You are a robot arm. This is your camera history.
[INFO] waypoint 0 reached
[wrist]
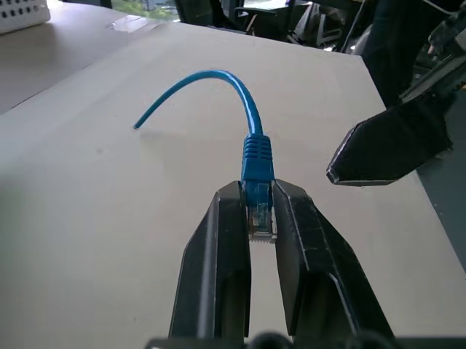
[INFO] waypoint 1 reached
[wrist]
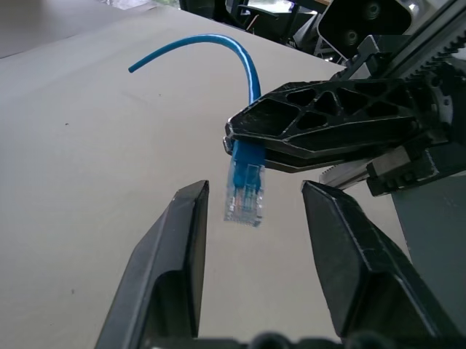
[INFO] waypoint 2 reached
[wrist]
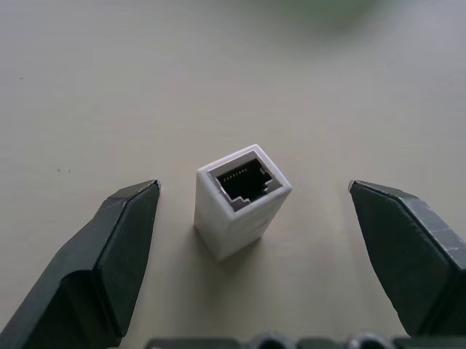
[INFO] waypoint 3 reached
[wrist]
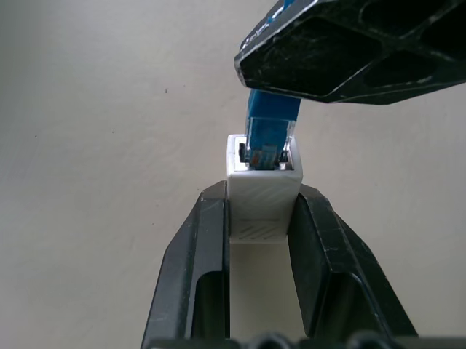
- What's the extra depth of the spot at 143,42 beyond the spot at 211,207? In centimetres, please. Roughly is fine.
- about 6 cm
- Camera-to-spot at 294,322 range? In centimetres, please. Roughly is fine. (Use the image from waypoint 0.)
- about 7 cm
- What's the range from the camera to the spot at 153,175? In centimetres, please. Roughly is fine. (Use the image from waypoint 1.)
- about 21 cm
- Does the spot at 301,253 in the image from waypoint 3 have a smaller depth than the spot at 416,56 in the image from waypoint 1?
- yes
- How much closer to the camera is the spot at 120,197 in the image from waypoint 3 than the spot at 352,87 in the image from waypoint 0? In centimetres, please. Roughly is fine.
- 30 cm
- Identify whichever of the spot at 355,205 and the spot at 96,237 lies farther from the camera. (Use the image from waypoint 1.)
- the spot at 96,237
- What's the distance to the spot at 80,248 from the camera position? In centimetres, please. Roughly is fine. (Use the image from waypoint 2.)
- about 6 cm
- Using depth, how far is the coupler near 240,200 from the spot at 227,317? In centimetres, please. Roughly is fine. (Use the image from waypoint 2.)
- about 4 cm
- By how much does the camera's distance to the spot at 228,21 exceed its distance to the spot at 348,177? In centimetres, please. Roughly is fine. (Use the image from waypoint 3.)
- about 2 cm
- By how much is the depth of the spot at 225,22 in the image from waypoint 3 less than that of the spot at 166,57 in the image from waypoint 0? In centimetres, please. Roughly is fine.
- 27 cm
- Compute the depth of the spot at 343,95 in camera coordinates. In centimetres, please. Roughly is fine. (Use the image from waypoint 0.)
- about 38 cm
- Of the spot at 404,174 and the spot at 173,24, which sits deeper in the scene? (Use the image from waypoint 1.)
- the spot at 173,24
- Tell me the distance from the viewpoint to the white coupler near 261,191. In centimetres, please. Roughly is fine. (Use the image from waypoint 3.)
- about 8 cm
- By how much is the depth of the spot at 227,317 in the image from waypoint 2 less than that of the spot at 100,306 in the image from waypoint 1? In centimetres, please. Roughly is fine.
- 4 cm
